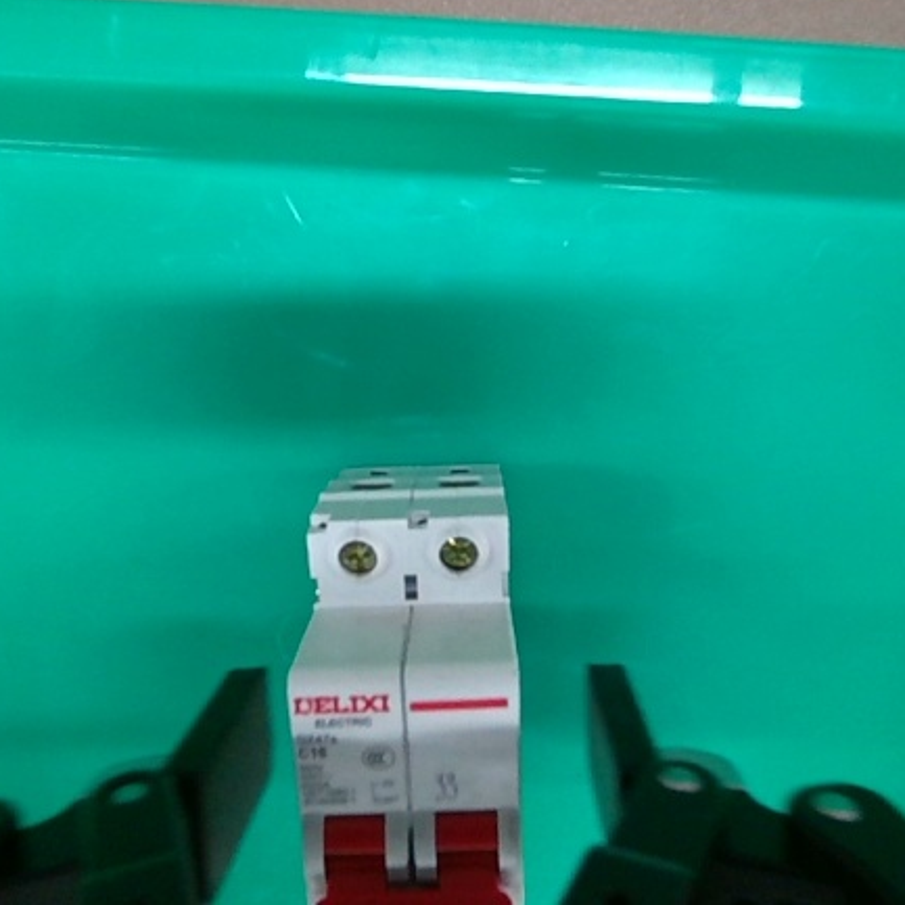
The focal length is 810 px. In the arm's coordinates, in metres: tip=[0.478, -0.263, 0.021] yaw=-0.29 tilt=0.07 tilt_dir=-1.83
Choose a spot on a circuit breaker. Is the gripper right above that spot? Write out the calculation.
Circuit breaker: at (408, 688)
Where the gripper would land: (426, 701)
Offset right in the picture ≈ -0.001 m
Offset up in the picture ≈ 0.023 m
Picture right, in the arm's axes = (cos(yaw), sin(yaw)) = (cos(-0.29), sin(-0.29)) = (0.958, -0.286)
Picture up, in the arm's axes = (-sin(yaw), cos(yaw)) = (0.286, 0.958)
Move = offset right × picture right + offset up × picture up = -0.001 × (0.958, -0.286) + 0.023 × (0.286, 0.958) = (0.006, 0.022) m
Goal = tip + move = (0.478, -0.263) + (0.006, 0.022) = (0.484, -0.241) m
Length of the move = √(0.006² + 0.022²) = 0.023 m
Lined up (within 0.02 m)? 0.023 ≥ 0.02, so no
